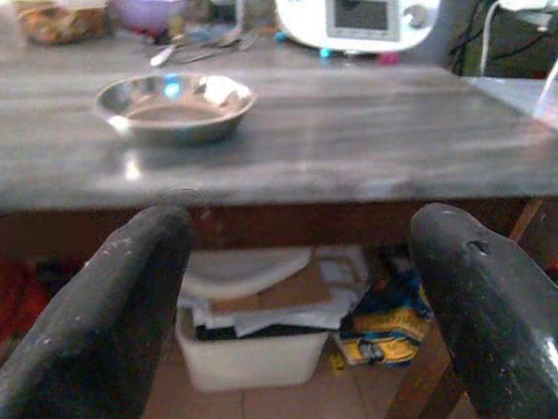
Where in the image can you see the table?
[304, 139]

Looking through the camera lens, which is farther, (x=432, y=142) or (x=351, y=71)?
(x=351, y=71)

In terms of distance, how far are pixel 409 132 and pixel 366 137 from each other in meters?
0.050

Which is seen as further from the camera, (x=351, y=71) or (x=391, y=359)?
(x=391, y=359)

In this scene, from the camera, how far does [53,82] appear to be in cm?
43.5

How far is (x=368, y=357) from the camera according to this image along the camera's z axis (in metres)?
0.875

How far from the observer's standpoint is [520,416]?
62 millimetres

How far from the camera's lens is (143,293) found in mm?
69

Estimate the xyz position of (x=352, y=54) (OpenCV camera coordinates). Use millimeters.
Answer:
(118, -252, 616)

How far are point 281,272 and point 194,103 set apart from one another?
0.488 metres

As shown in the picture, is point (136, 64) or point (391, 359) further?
point (391, 359)

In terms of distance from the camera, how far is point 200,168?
0.293 metres

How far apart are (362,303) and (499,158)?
64.0 centimetres

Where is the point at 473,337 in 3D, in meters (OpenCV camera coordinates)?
(0.036, 0.024, 0.072)

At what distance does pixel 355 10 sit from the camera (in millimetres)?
600

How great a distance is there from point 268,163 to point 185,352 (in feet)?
1.951

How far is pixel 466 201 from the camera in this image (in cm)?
31.5

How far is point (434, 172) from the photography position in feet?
1.028
